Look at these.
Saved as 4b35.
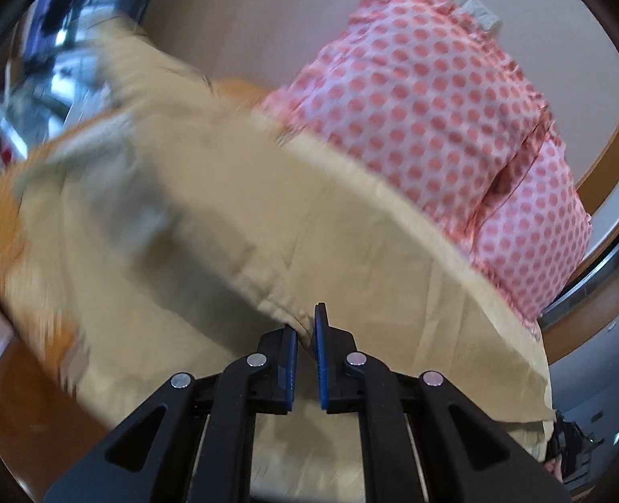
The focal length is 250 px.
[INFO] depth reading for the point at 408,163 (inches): 15.6
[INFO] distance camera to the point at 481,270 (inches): 17.2
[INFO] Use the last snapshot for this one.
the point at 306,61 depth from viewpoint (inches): 17.1
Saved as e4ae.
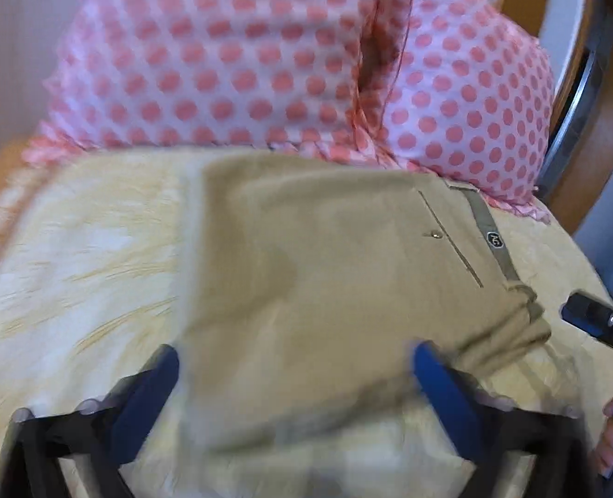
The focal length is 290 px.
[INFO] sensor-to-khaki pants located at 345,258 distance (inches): 8.1
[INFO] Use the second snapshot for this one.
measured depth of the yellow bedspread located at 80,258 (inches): 6.6
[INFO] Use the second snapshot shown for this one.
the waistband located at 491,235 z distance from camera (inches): 10.9
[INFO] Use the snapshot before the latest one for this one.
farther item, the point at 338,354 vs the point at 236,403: point at 338,354
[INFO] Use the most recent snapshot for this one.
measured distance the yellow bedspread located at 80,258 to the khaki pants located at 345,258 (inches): 8.0
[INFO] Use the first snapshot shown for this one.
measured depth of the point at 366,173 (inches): 15.9
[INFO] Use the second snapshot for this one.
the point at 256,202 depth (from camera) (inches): 8.3
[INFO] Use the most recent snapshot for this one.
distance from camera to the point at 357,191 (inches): 10.2
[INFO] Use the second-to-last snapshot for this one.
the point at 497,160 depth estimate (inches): 14.6
